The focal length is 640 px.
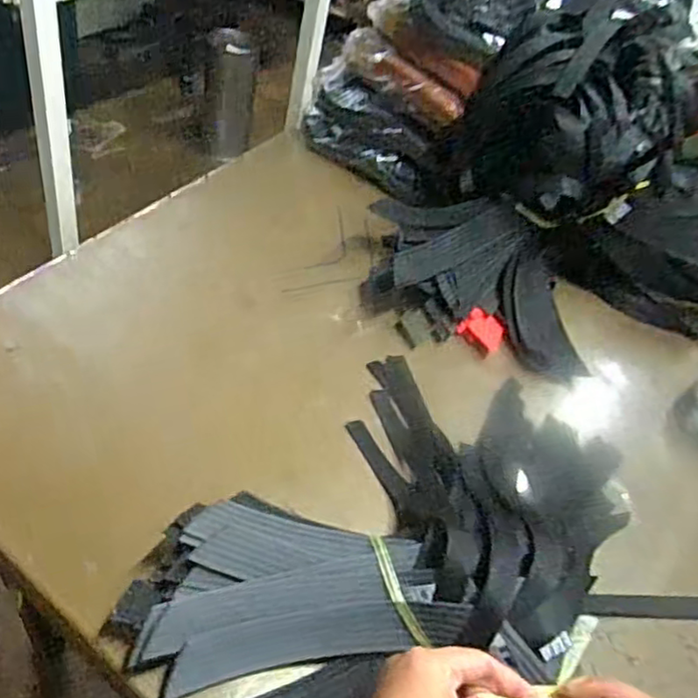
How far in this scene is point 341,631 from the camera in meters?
0.41

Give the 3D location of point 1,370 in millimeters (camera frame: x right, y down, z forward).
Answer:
(-320, 19, 531)

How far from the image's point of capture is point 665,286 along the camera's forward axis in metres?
0.77

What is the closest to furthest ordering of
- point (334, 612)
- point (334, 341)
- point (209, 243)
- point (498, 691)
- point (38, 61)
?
point (498, 691) → point (334, 612) → point (334, 341) → point (209, 243) → point (38, 61)

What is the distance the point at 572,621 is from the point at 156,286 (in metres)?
0.48

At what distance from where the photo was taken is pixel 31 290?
58.8cm

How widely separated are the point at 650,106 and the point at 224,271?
1.476 ft

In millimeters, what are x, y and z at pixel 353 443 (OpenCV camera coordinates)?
(-3, 85, 575)

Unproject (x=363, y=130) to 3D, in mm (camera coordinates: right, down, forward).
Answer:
(5, -268, 847)

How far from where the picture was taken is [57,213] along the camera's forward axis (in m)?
1.44

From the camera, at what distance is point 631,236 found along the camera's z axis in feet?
2.48

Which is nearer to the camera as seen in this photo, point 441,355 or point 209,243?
point 441,355

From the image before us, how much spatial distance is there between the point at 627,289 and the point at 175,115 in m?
1.90

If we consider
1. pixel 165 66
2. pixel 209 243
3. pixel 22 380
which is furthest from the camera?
pixel 165 66

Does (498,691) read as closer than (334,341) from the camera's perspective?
Yes

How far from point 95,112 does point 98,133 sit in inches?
2.77

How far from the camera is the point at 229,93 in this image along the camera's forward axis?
2.20 metres

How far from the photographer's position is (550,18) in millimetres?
734

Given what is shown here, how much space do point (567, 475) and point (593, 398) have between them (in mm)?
118

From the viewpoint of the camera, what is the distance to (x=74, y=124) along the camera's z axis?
7.296ft

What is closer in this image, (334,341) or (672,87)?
(334,341)

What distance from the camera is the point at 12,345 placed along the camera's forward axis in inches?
21.39

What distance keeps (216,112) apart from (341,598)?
2.11 metres
